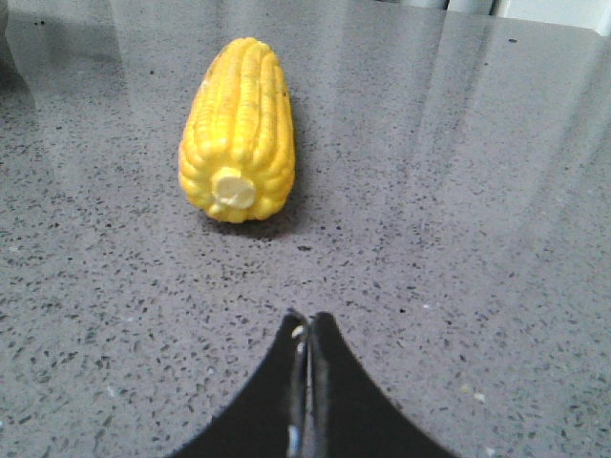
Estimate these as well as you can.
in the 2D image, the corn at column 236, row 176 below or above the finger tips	above
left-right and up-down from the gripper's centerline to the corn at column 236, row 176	28 millimetres left, 22 millimetres up
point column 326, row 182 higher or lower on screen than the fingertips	higher
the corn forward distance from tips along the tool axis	80 millimetres
